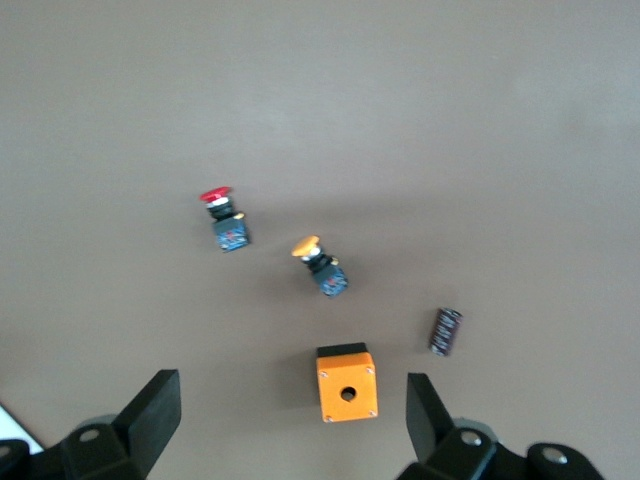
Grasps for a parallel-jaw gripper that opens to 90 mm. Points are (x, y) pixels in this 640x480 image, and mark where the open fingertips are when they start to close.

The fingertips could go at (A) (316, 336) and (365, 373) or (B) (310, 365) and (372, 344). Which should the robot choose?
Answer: B

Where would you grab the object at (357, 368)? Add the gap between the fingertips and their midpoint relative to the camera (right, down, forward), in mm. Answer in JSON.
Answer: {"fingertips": [[313, 384], [378, 377]], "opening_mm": 90, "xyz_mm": [32, 191, 528]}

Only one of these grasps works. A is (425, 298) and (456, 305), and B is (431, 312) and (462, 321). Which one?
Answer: B

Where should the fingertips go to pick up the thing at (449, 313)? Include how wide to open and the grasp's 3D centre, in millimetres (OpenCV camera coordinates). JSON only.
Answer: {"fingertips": [[430, 353], [455, 304]], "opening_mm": 81, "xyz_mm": [171, 124, 547]}

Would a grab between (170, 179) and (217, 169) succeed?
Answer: No

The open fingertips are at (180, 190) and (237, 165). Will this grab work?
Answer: No

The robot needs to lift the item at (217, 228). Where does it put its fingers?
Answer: [[207, 188], [245, 247]]

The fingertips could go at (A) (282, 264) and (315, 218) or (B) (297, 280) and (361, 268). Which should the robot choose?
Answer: B

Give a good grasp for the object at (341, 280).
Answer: [[305, 277], [339, 250]]

